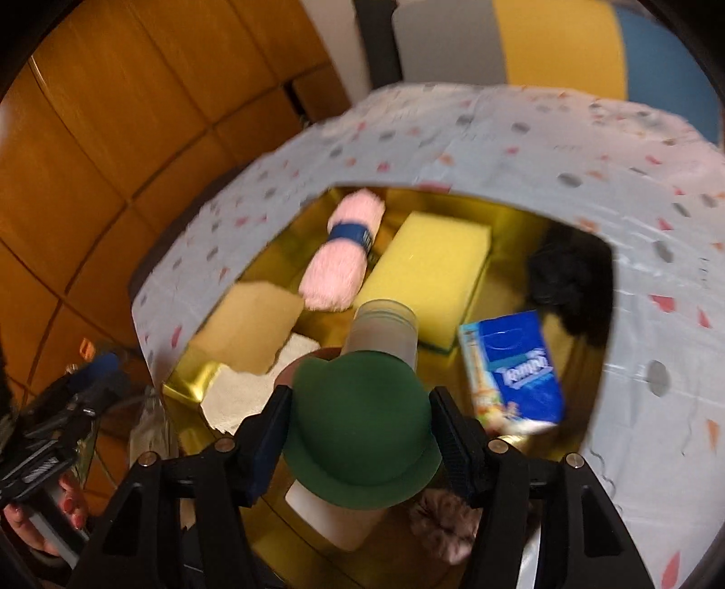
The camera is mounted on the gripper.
[request] How much more distant than pixel (533, 346) is pixel (137, 313)?
[reply] 313mm.
[request] Estimate the true distance between pixel (137, 313) and pixel (470, 126).
[reply] 732mm.
[request] Would you say pixel (190, 173) lies more than 600mm from where the camera is? Write 1 for yes and 0 for no.
[reply] 1
[request] How far away does pixel (150, 466) sit from the point where this was shot?
[reply] 55mm.
[request] What's the range from the camera to pixel (470, 126)?
[reply] 363mm.
[request] Farther one, pixel (218, 127) or pixel (462, 208)?
[reply] Pixel (218, 127).
